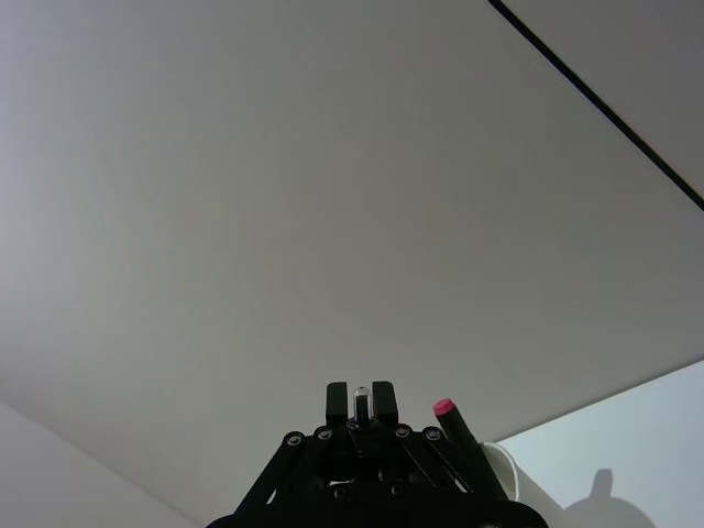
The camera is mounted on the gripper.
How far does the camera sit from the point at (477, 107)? 10.3 in.
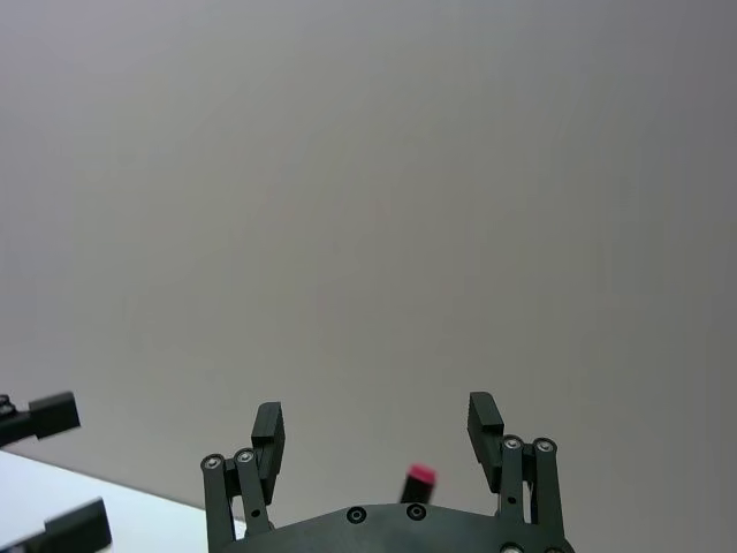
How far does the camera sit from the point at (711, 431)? 10.1 in.
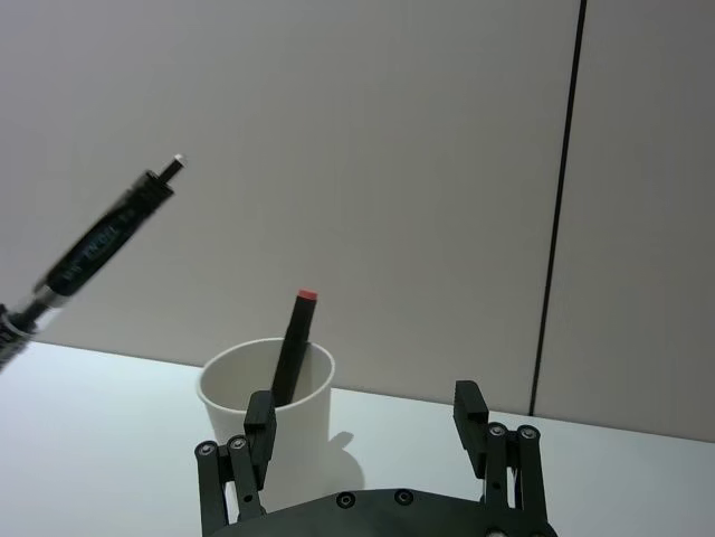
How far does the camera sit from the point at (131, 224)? 5.7 in.
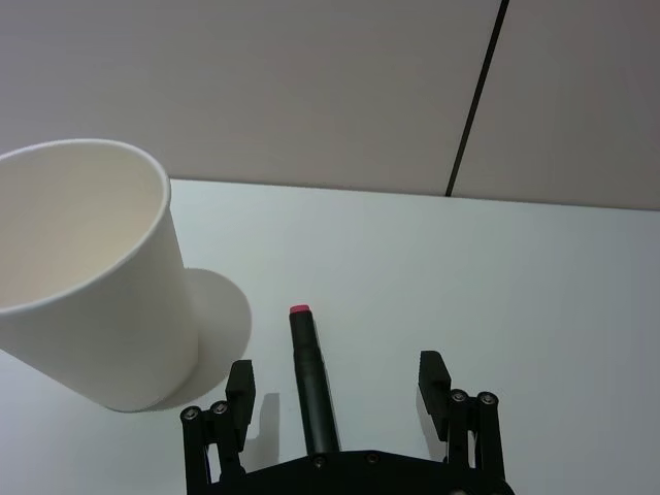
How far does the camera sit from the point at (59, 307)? 4.8 in.
